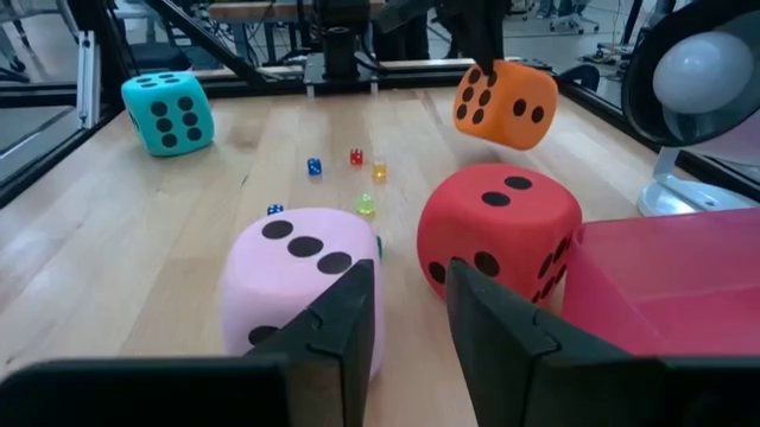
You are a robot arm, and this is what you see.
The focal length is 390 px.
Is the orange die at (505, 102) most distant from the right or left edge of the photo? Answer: left
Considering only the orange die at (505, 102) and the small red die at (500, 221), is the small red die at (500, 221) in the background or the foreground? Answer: the foreground
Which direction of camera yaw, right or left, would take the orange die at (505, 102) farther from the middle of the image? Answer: left
